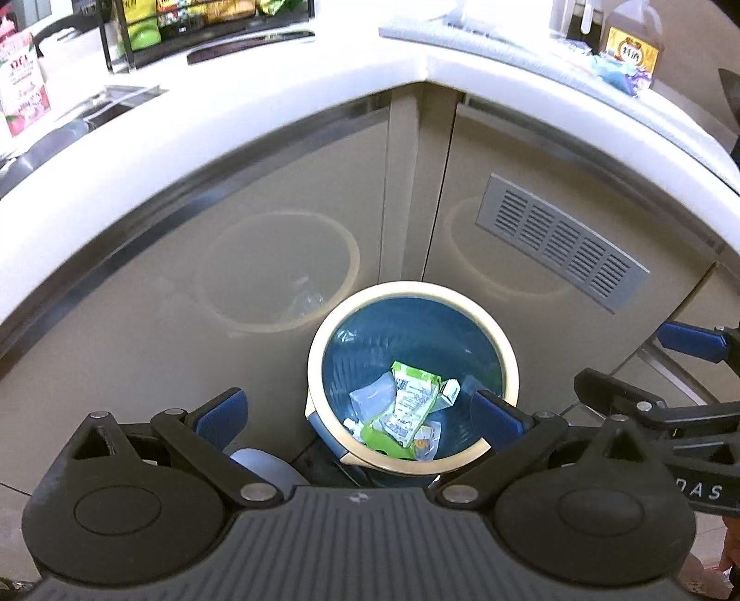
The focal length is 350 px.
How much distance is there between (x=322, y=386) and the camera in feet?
1.41

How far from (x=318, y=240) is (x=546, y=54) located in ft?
1.25

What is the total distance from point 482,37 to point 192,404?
0.55m

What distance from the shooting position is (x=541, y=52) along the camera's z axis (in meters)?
0.30

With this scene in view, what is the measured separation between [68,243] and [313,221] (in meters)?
0.25

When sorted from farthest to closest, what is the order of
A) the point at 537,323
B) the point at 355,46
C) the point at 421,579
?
the point at 537,323 → the point at 355,46 → the point at 421,579

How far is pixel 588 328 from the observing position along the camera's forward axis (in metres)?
0.41

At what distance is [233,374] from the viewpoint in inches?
15.10

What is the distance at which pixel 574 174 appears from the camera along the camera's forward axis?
0.994ft

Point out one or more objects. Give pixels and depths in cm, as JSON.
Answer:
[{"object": "green-and-white printed wrapper", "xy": [410, 407], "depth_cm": 60.9}, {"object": "grey vent grille", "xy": [562, 241], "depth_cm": 36.5}, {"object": "small white carton", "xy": [450, 392], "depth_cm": 58.8}, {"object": "white countertop", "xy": [259, 107], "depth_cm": 20.9}]

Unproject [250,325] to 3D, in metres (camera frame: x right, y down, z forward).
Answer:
(-0.121, 0.019, 0.366)

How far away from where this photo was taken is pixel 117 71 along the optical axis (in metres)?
0.40

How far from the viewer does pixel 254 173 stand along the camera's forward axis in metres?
0.26

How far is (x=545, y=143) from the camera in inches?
11.96

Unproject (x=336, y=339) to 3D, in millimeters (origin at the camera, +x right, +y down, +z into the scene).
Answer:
(-37, 45, 505)

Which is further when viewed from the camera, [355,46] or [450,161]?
[450,161]

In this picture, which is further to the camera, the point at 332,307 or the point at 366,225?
the point at 332,307

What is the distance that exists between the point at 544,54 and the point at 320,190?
0.33 metres
